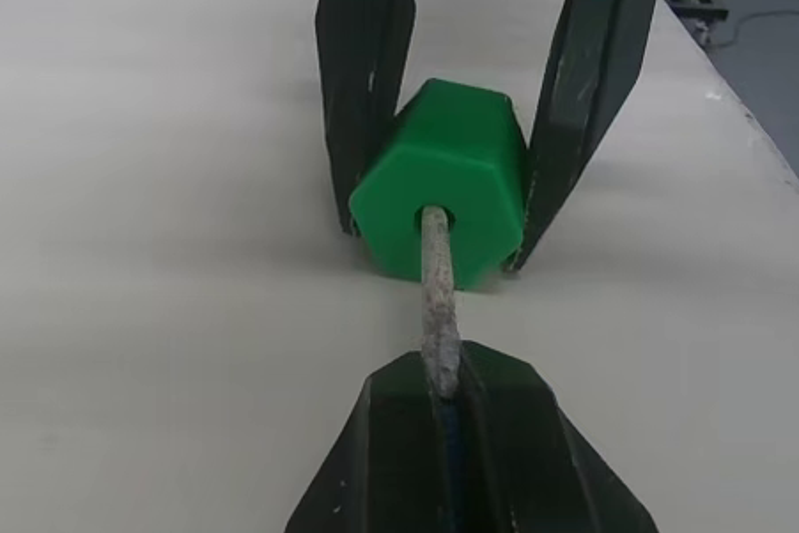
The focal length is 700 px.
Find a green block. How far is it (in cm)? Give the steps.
Location: (452, 156)
Opposite edges: (369, 170), (519, 195)
Apparent size = √((519 − 369)² + (195 − 170)²) = 152 px
True size ≈ 2.6 cm
Distance from the camera = focal length × true size ÷ apparent size = 700 × 2.6 ÷ 152 = 12.0 cm
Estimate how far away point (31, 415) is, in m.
0.108
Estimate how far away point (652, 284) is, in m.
0.136
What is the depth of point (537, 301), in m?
0.131
